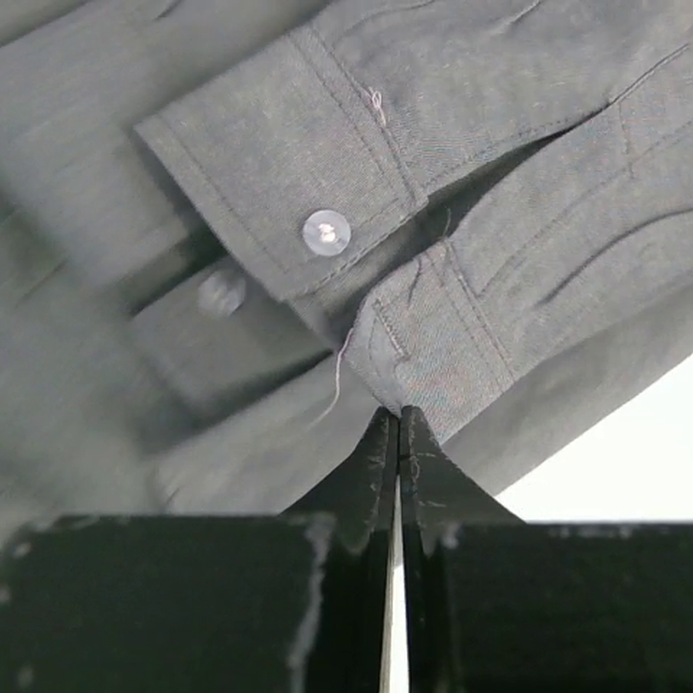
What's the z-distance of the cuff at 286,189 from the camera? roughly 14.7cm
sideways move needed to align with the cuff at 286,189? left by 2.9cm
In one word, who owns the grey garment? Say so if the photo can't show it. Unknown
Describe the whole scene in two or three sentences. A dark two-fingered gripper is at the edge of a grey garment with stitched seams and pale round buttons. The fabric lies in overlapping folds and has a few loose threads. A bright white surface shows beside it.
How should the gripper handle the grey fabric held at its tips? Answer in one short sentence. Grip it firmly but gently, and move slowly so the stitching isn't pulled or torn.
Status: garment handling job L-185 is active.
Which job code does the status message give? Job L-185
